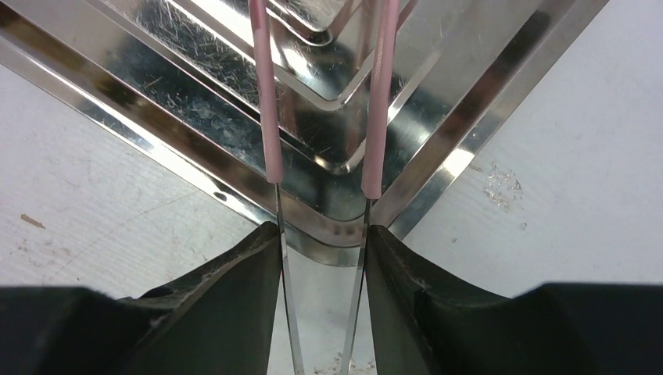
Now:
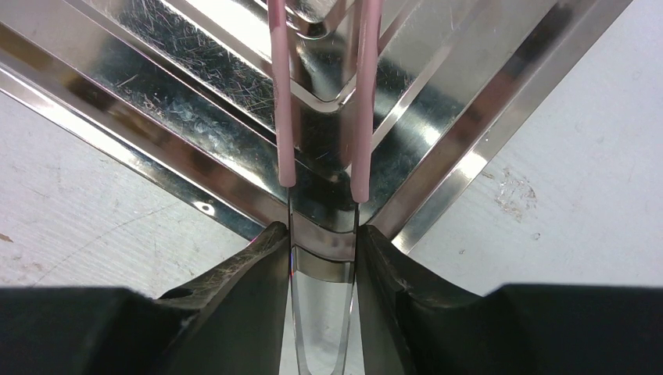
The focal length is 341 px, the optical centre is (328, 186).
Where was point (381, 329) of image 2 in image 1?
on the gripper
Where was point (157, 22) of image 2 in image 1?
[181, 30]
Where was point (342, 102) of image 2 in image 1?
[343, 102]
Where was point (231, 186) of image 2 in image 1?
[243, 177]
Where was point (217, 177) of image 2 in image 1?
[231, 169]
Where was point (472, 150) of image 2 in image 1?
[461, 145]
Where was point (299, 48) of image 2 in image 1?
[304, 53]
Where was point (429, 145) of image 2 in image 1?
[422, 140]
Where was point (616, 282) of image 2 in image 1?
[600, 270]
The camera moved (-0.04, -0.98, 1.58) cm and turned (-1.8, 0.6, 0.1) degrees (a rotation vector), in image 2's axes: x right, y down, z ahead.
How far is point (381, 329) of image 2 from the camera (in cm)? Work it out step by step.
Same point in image 1: it moves with the camera, so can't triangulate
Depth ≈ 8.4 cm
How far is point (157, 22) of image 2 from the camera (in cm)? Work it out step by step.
Same point in image 1: (181, 30)
Lens distortion: small
Without the rotation = (181, 30) rotated by (1.8, -0.6, -0.1) degrees = (174, 16)
Disparity in x = 174 - 157 = 17 px
Pixels from centre = 174 - 328 = -154 px
Depth = (focal length · move right - pixels from centre · move ahead) / disparity = (341 · (-0.04) - (-154) · 1.58) / 17 = (-13.64 - (-243.32)) / 17 = 229.68 / 17 = 13.5 cm
